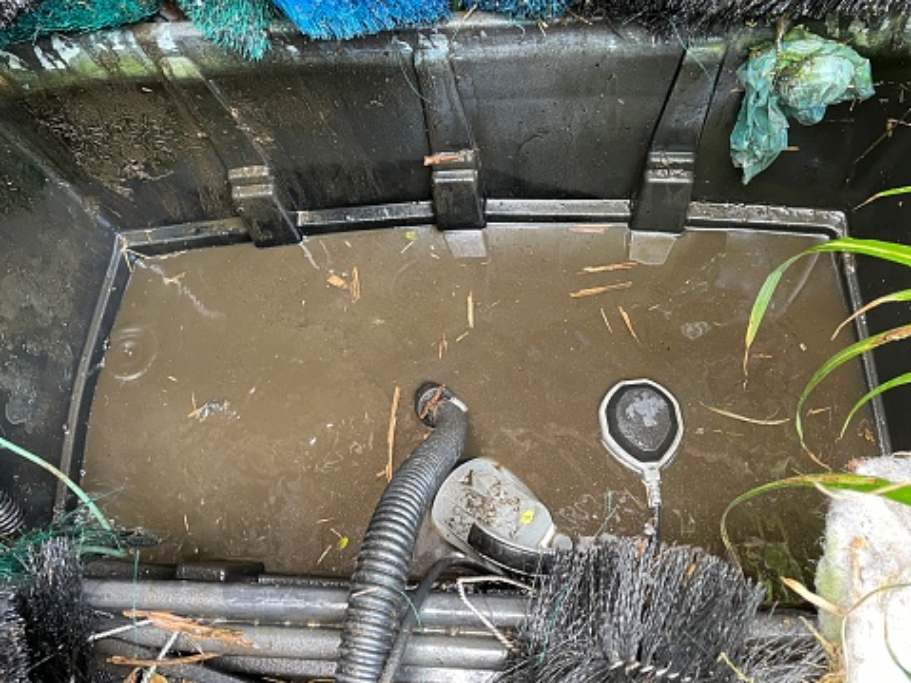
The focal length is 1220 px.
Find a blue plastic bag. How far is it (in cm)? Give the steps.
Location: (792, 94)
Edges: (731, 151), (847, 46)
Size in the image = √((847 − 731)² + (151 − 46)²) = 156 px
Real size ≈ 13.0 cm
Distance = focal length × real size ÷ size in the image = 1220 × 13.0 ÷ 156 = 101.7 cm
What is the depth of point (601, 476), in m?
1.103
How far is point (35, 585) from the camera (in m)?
0.923
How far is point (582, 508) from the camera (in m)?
1.094
